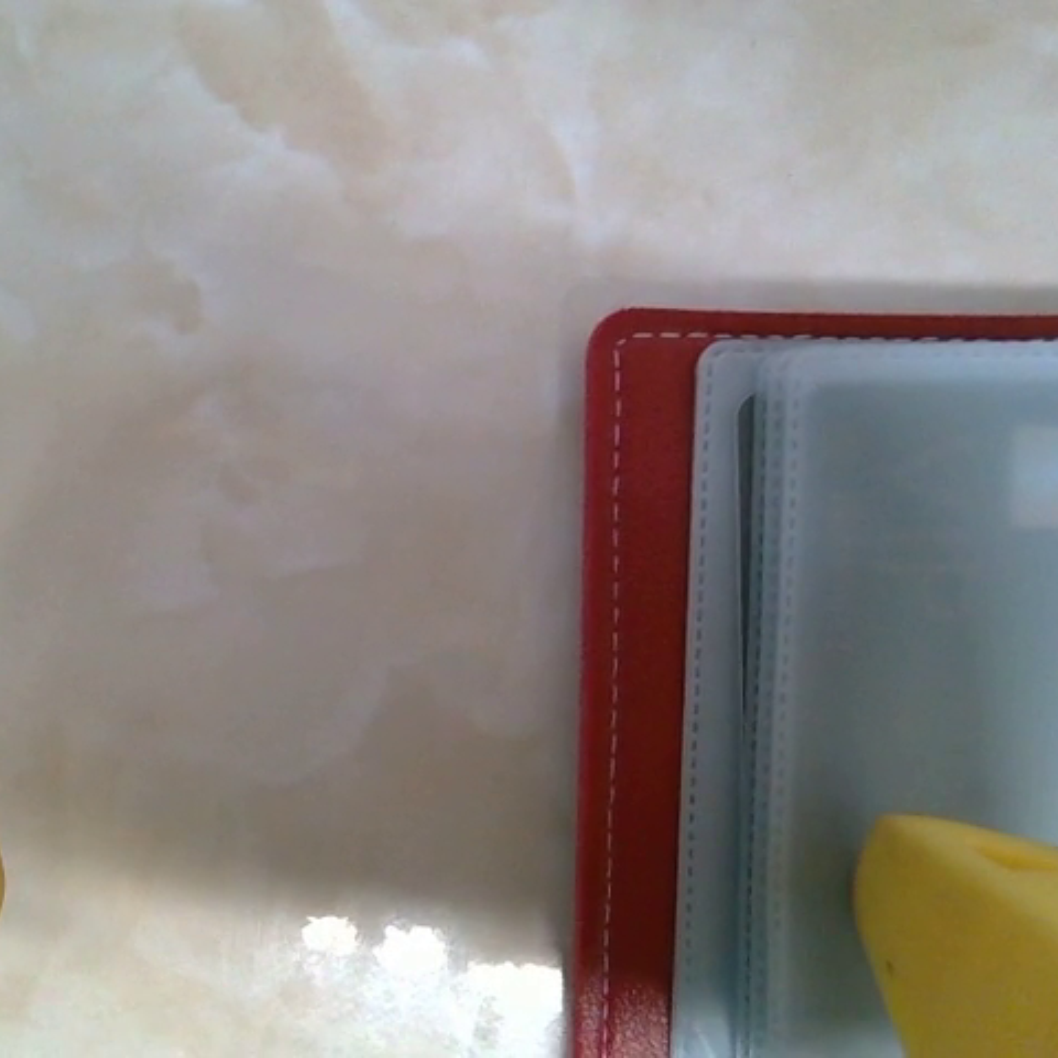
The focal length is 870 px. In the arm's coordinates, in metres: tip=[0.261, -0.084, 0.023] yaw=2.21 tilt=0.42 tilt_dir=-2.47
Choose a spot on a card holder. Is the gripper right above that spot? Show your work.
Card holder: at (633, 662)
Going straight down, the gripper lands at: (428, 809)
Gap right in the image ≈ 0.024 m
Gap up in the image ≈ 0.019 m
Image right, in the arm's axes = (cos(yaw), sin(yaw)) = (cos(2.21), sin(2.21)) = (-0.597, 0.803)
Image up, in the arm's axes = (-sin(yaw), cos(yaw)) = (-0.803, -0.597)
Move = gap right × image right + gap up × image up = 0.024 × (-0.597, 0.803) + 0.019 × (-0.803, -0.597) = (-0.030, 0.008) m
Target = tip + move = (0.261, -0.084) + (-0.030, 0.008) = (0.231, -0.076) m
Length of the move = √((-0.030)² + 0.008²) = 0.031 m
Lined up (within 0.02 m)? 0.031 ≥ 0.02, so no
